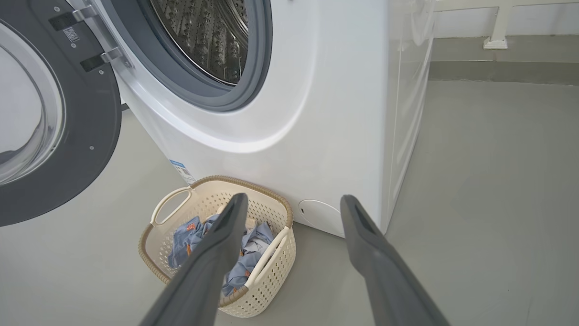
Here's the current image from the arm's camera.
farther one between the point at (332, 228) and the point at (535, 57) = The point at (535, 57).
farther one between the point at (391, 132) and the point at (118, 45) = The point at (118, 45).
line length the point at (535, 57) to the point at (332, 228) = 33.2 in.
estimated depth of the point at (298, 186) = 16.4 in.
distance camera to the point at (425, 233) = 17.8 in.
